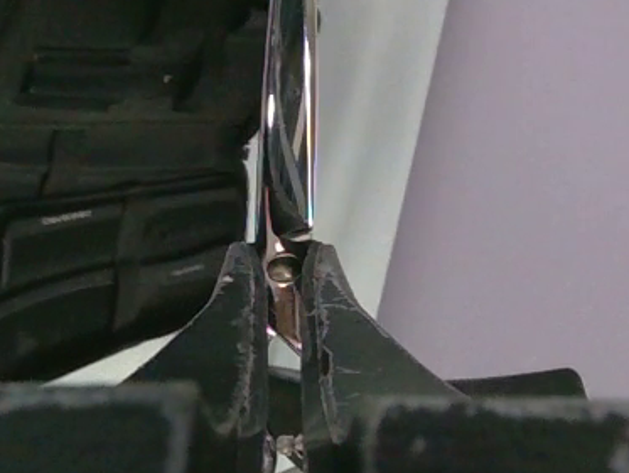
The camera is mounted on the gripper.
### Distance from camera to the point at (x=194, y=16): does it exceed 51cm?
Nope.

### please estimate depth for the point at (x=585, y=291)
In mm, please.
Approximately 777mm.

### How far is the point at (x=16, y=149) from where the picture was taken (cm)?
Approximately 28.5cm.

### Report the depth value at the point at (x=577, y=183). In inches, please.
Approximately 31.1in.

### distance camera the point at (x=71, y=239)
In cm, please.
Approximately 32.7cm.

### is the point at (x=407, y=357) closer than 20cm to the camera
Yep.

